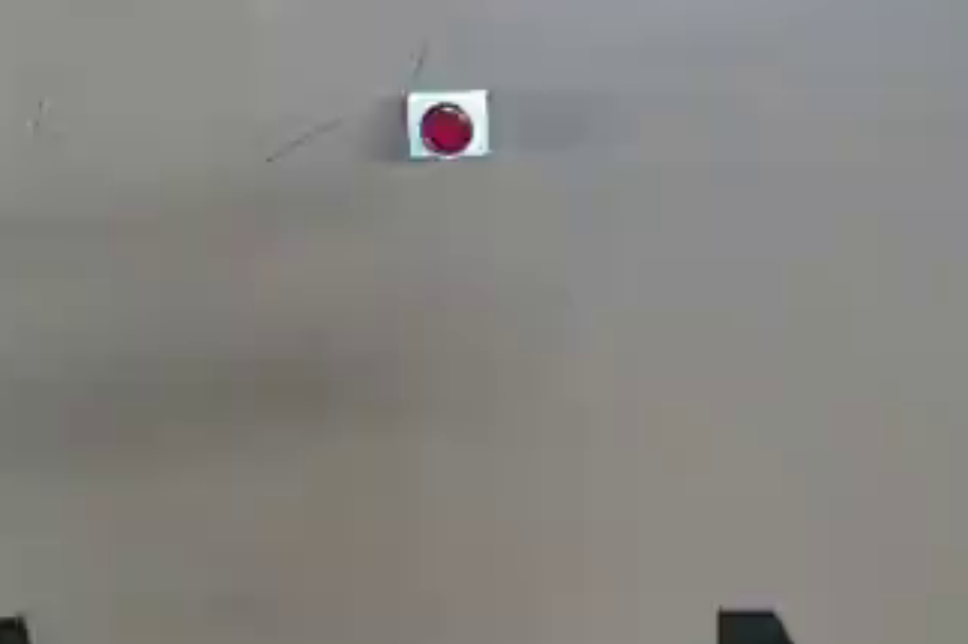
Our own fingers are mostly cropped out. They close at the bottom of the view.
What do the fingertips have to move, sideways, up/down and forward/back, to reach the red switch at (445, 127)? 0.5 centimeters right, 5.1 centimeters up, 36.7 centimeters forward
